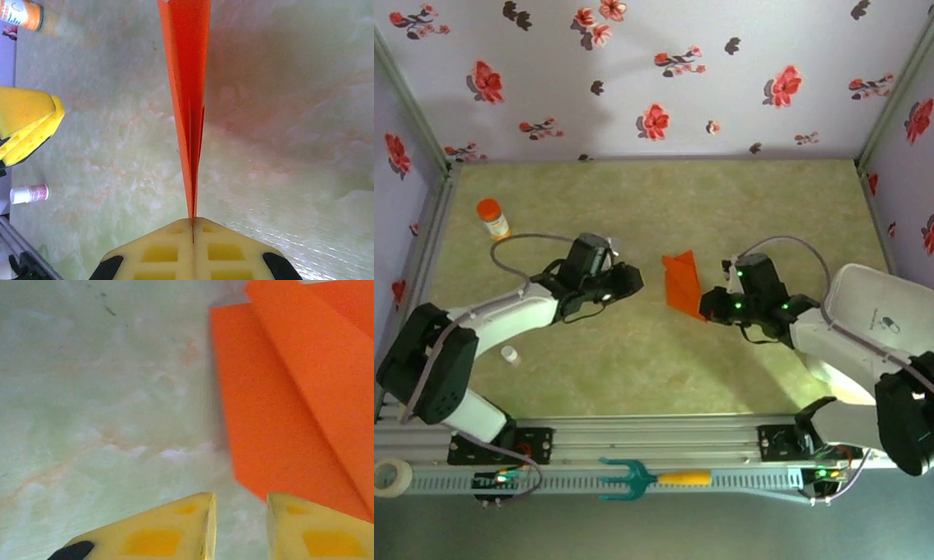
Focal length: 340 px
The gripper needs to line up with the paper at (323, 409); what side-to-side move does that take?
Options: 1.6 inches left | 1.6 inches right

1.6 inches right

What forward advance puts the fingertips level with the paper at (323, 409)?
Options: 1.4 inches | 2.9 inches | 6.1 inches

2.9 inches

